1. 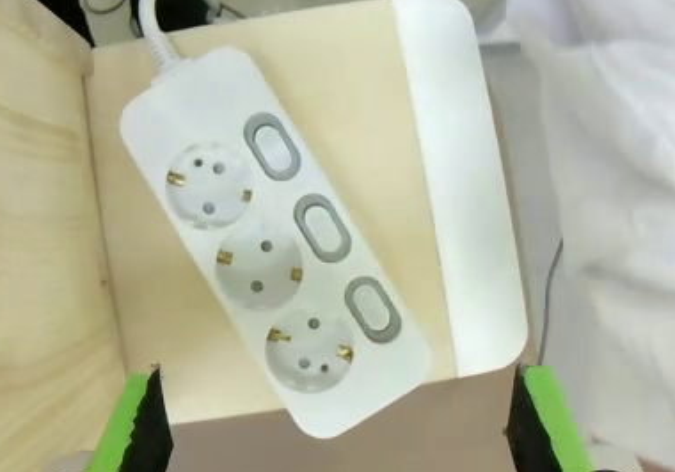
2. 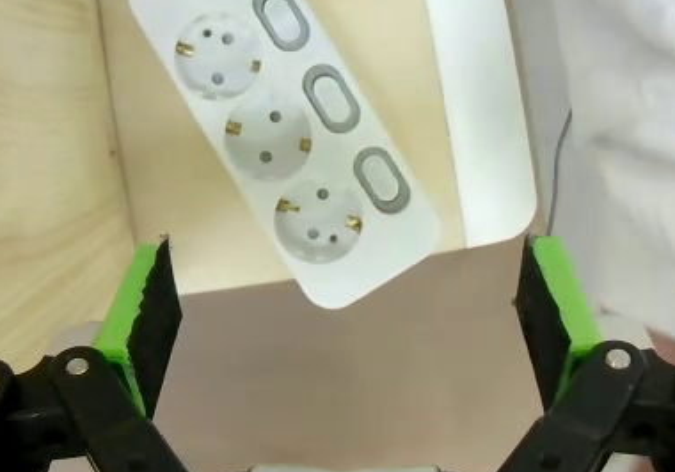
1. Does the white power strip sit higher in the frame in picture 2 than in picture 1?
Yes.
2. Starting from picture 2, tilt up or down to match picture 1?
Up.
